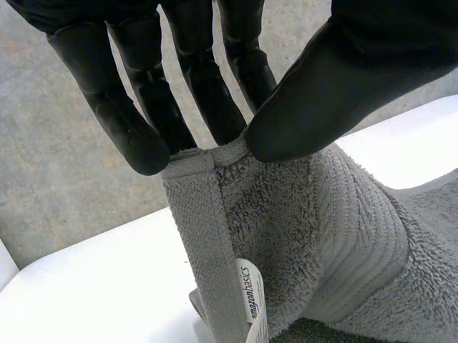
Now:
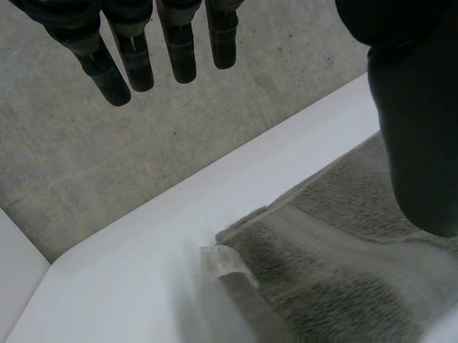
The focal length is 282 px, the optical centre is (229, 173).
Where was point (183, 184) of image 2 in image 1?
[161, 213]
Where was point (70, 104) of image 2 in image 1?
[69, 123]
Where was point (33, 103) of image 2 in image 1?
[35, 118]
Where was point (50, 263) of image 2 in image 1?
[19, 269]
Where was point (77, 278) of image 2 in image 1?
[38, 290]
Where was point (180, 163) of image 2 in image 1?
[163, 192]
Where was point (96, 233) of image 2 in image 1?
[70, 246]
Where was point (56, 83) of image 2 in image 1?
[59, 102]
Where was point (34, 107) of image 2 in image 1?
[35, 121]
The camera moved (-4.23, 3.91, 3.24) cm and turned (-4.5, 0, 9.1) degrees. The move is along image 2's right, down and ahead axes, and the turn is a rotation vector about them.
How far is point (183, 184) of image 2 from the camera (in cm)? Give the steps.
Same point in image 1: (161, 213)
Lens distortion: small
Corrected for the turn = (161, 213) rotated by (4.5, 0, -9.1) degrees = (167, 201)
Shift in y = 201 − 184 = 17 px
Pixels from centre = 201 − 173 = 28 px
Depth = (focal length × move down − pixels from centre × move ahead) / shift = (282 × 3.91 − 28 × 3.24) / 17 = (1102.62 − 90.72) / 17 = 1011.9 / 17 = 59.5 cm
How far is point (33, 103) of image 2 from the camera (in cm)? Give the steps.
Same point in image 1: (35, 118)
Lens distortion: small
Corrected for the turn = (35, 118) rotated by (4.5, 0, -9.1) degrees = (24, 127)
Shift in y = 127 − 103 = 24 px
Pixels from centre = 127 − 173 = -46 px
Depth = (focal length × move down − pixels from centre × move ahead) / shift = (282 × 3.91 − (-46) × 3.24) / 24 = (1102.62 − (-149.04)) / 24 = 1251.66 / 24 = 52.2 cm
